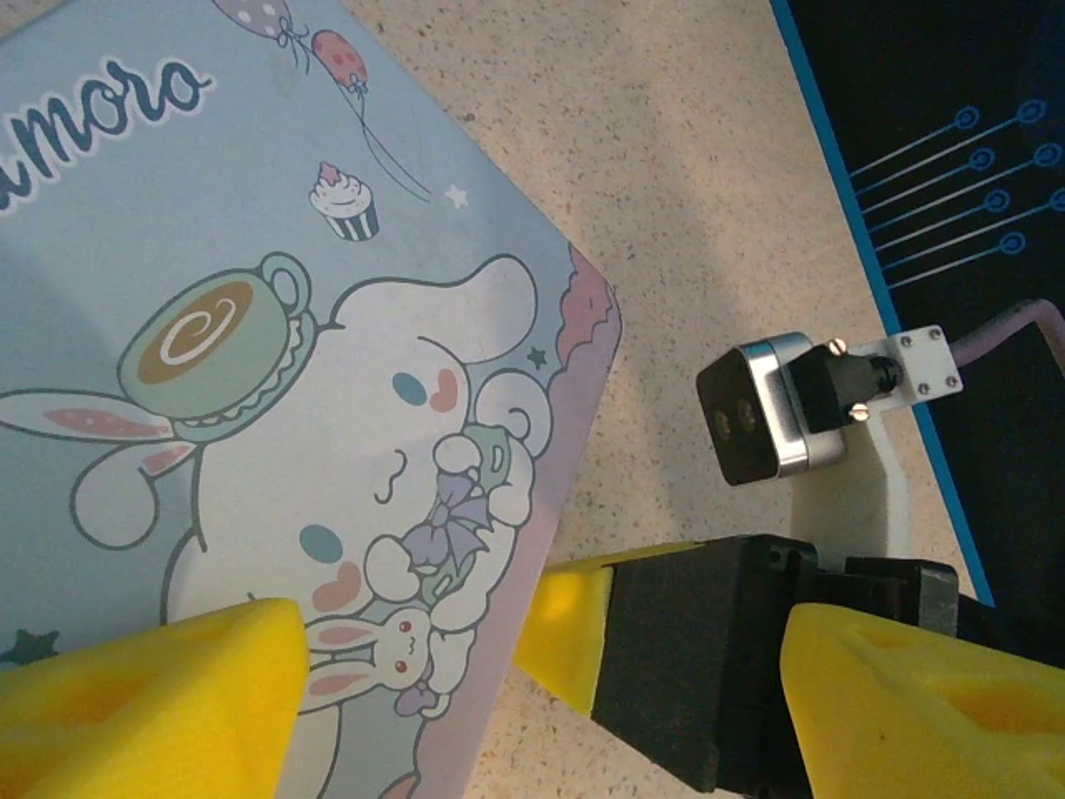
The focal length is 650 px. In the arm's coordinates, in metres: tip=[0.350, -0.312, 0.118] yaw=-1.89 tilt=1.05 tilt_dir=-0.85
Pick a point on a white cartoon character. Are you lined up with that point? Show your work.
White cartoon character: at (356, 478)
Spot straight below the gripper: (420, 638)
Offset right in the image ~ -0.015 m
Offset up in the image ~ 0.028 m
Image right, in the arm's axes = (cos(yaw), sin(yaw)) = (cos(-1.89), sin(-1.89)) = (-0.314, -0.949)
Image up, in the arm's axes = (-sin(yaw), cos(yaw)) = (0.949, -0.314)
Move = offset right * image right + offset up * image up = -0.015 * (-0.314, -0.949) + 0.028 * (0.949, -0.314) = (0.031, 0.005) m
New position = tip + move = (0.350, -0.312) + (0.031, 0.005) = (0.381, -0.307) m
Distance to move = sqrt(0.031**2 + 0.005**2) = 0.031 m
Lined up (within 0.02 m)? 0.031 >= 0.02, so no
